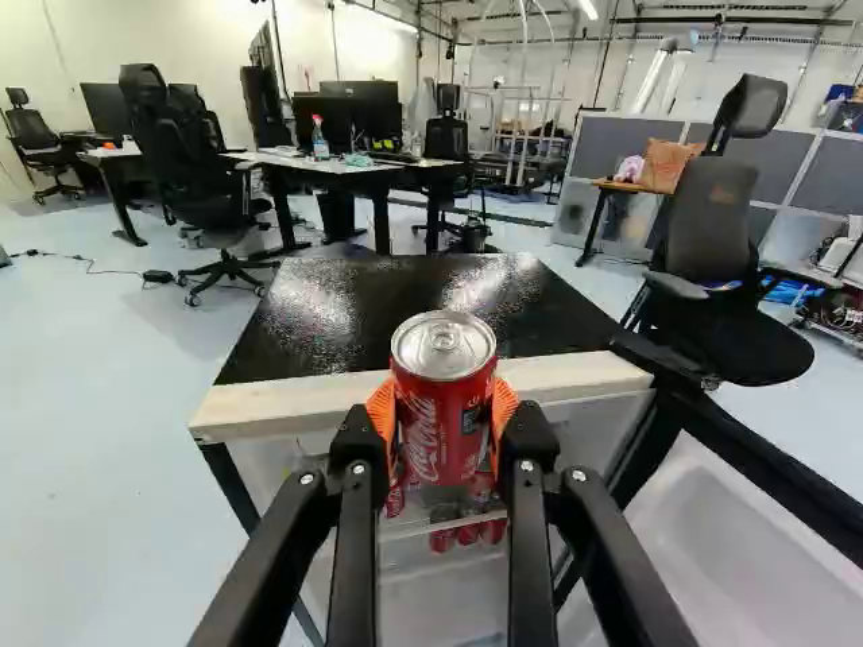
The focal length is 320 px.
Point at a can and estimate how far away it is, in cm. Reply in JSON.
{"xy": [441, 357], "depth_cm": 16.3}
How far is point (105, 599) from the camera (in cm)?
74.4
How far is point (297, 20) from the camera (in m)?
4.920
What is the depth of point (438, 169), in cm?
214.5
